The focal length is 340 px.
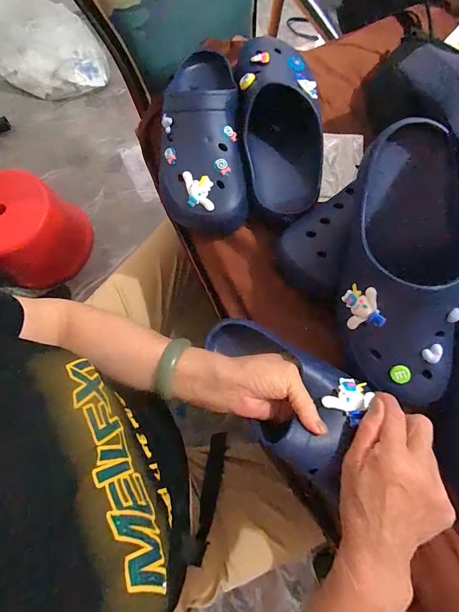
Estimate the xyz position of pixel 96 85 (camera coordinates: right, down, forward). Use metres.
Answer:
(-0.511, -0.863, 1.188)

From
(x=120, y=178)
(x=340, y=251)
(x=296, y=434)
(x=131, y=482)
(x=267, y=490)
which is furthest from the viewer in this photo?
(x=120, y=178)

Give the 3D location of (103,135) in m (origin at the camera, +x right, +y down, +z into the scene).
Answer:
(-0.467, -0.650, 1.176)

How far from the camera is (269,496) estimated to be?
528 millimetres

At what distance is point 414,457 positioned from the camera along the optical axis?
0.306 metres

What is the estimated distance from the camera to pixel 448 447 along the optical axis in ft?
1.232

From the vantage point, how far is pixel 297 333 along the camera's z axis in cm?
43.0

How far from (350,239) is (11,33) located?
4.810 ft

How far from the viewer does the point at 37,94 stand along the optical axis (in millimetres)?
1180

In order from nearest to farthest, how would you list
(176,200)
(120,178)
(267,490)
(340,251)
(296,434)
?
(296,434), (340,251), (176,200), (267,490), (120,178)

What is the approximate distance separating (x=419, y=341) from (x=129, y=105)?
49.64 inches

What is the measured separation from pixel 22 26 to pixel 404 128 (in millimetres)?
1417

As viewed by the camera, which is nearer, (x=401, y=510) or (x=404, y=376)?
(x=401, y=510)

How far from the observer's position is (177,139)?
422mm

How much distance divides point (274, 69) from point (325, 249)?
0.893 ft

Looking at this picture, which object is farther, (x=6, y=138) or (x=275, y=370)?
(x=6, y=138)

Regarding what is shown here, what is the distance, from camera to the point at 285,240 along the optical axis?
0.409 meters

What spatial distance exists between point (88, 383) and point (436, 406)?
0.345 metres

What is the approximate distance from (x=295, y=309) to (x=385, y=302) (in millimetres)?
103

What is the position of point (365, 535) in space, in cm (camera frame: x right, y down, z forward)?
(10.5, 17.1, 30.2)

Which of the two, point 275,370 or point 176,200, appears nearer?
point 275,370

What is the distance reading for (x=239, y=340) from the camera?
43.8cm

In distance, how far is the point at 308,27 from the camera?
4.345ft
